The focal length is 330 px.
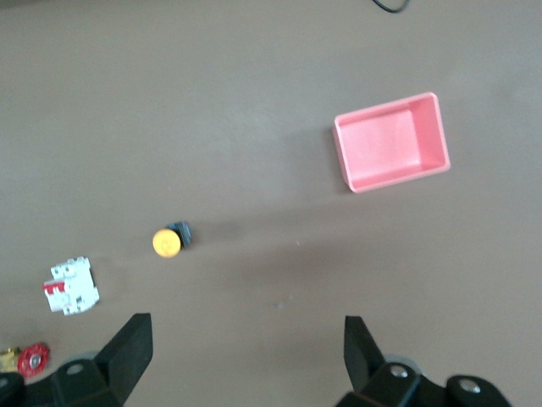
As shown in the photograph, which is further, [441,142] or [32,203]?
[32,203]

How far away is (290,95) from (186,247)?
298 millimetres

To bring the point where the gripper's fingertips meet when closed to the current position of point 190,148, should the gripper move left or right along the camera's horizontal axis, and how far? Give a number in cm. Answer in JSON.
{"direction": "left", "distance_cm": 12.3}

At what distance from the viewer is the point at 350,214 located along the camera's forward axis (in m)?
0.54

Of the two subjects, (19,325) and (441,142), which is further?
(19,325)

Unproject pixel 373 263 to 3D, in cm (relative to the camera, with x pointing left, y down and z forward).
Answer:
(-16.8, 9.8, 54.7)

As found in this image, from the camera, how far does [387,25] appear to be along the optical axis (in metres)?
0.50

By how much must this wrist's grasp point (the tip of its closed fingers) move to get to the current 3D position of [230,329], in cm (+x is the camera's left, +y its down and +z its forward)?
(6.2, 15.4, 39.8)

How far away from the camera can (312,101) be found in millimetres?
517

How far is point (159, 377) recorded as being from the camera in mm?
572

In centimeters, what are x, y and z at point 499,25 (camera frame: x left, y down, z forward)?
(-35.0, -27.7, 50.3)

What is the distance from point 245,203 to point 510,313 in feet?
1.61

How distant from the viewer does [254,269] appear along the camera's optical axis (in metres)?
0.55

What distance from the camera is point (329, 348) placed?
0.56 meters

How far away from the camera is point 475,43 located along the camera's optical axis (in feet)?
1.66

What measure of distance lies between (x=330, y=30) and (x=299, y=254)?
0.36 metres

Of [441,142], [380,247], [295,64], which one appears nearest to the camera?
[441,142]

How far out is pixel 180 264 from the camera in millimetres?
548

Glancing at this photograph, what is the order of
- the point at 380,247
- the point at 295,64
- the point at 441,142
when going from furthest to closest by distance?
the point at 380,247
the point at 295,64
the point at 441,142

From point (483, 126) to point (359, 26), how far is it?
0.26 m

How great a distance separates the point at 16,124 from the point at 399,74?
2.019 feet

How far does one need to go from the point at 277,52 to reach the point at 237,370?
53.4cm

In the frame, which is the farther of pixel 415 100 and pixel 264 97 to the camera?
pixel 264 97

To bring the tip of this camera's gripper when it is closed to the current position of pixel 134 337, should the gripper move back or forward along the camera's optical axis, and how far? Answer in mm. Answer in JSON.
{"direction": "back", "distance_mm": 34}

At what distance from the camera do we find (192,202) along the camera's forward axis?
536mm

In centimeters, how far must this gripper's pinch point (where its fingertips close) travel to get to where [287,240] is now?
38.1

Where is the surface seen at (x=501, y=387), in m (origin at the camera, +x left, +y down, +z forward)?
(-0.401, 0.321, 0.571)
